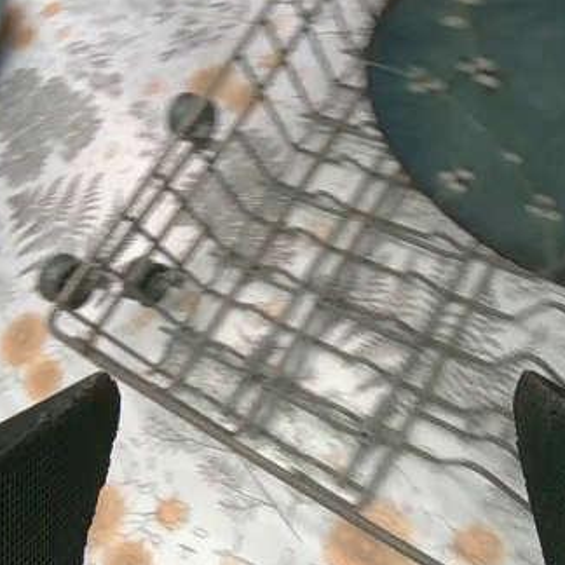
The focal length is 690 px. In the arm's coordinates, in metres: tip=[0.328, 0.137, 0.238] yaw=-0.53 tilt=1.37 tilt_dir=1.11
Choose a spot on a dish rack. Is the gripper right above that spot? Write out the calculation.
Dish rack: pixel (306, 281)
Spot straight below the gripper: (455, 540)
Error right in the picture ≈ -0.078 m
Error up in the picture ≈ 0.156 m
Picture right, in the arm's axes = (cos(yaw), sin(yaw)) = (cos(-0.53), sin(-0.53)) = (0.863, -0.506)
Picture up, in the arm's axes = (-sin(yaw), cos(yaw)) = (0.506, 0.863)
Move = error right × picture right + error up × picture up = -0.078 × (0.863, -0.506) + 0.156 × (0.506, 0.863) = (0.012, 0.174) m
New position = tip + move = (0.328, 0.137) + (0.012, 0.174) = (0.340, 0.311) m
Distance to move = √(0.012² + 0.174²) = 0.174 m
Lined up (within 0.02 m)? 0.174 ≥ 0.02, so no
